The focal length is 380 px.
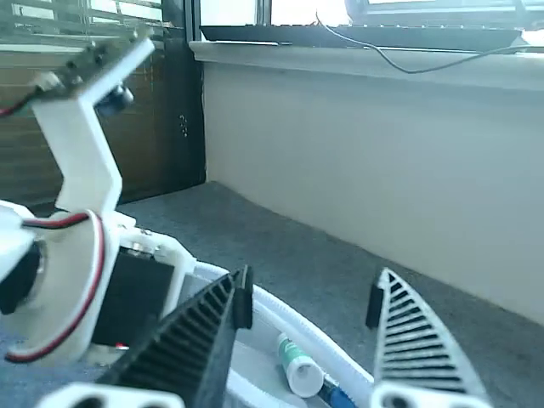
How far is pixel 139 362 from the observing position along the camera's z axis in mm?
83

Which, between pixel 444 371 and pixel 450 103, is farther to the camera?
pixel 450 103

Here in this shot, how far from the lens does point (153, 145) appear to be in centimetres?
71.8

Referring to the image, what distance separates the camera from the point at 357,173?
534mm

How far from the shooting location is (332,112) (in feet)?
1.762

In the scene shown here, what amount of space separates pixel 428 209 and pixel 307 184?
20.3 cm

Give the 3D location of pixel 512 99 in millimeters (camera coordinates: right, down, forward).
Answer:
(225, -102, 376)

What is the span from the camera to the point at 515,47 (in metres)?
0.354

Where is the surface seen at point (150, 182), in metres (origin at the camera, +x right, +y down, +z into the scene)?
(-0.254, -0.042, 0.737)

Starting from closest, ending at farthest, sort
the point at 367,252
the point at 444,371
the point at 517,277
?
the point at 444,371 < the point at 517,277 < the point at 367,252

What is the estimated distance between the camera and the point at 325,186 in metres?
0.584

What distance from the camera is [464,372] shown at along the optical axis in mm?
82

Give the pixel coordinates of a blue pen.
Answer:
[336,395]

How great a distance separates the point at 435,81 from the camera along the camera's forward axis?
0.410 m

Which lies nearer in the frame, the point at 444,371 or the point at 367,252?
the point at 444,371

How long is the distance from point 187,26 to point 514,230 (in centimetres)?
60.1

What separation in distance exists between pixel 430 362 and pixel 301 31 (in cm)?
49.1

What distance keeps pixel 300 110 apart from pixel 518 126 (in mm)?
296

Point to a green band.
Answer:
(292, 354)
